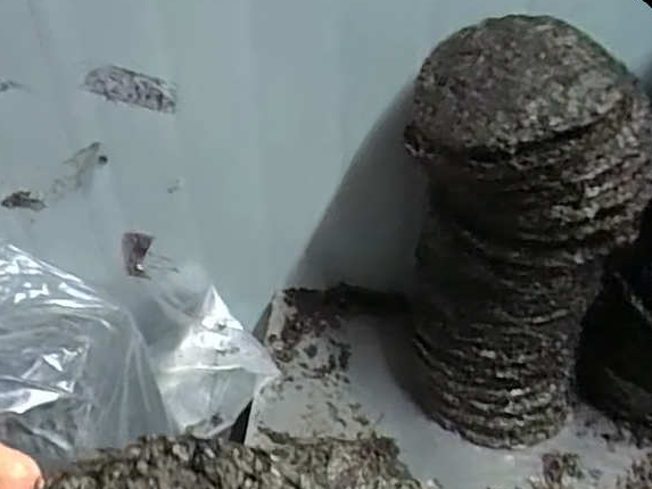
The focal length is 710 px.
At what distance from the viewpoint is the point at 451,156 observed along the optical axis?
0.65m

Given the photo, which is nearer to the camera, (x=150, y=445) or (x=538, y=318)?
(x=150, y=445)

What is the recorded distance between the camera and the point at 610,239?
698mm

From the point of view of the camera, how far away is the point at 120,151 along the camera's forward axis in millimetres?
931

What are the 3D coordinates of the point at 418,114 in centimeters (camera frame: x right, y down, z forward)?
(9.3, -13.2, 71.1)

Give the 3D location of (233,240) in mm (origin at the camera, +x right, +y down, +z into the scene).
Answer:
(-138, -6, 1060)

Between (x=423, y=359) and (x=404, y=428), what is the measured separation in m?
0.09

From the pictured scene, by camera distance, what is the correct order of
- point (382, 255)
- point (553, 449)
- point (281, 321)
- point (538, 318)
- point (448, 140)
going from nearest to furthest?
point (448, 140) < point (538, 318) < point (553, 449) < point (382, 255) < point (281, 321)

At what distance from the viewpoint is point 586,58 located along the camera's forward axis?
2.135ft

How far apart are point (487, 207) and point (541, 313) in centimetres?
16.0

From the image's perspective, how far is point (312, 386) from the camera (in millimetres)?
925

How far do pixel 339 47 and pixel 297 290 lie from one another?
0.39 m

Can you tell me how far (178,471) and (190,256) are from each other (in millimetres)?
735

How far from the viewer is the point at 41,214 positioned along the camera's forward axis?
39.73 inches

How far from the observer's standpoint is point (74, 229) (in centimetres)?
102.2

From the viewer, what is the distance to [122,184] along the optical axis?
0.97 meters

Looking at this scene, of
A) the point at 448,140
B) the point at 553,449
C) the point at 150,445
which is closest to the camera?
the point at 150,445

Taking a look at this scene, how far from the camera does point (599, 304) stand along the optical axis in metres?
0.79

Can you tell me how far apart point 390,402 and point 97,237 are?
1.587 ft

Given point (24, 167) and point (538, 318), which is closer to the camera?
point (538, 318)

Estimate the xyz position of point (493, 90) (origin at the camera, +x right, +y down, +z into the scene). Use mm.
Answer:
(155, -143, 653)

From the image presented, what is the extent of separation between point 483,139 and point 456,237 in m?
0.14

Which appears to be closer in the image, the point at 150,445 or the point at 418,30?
the point at 150,445
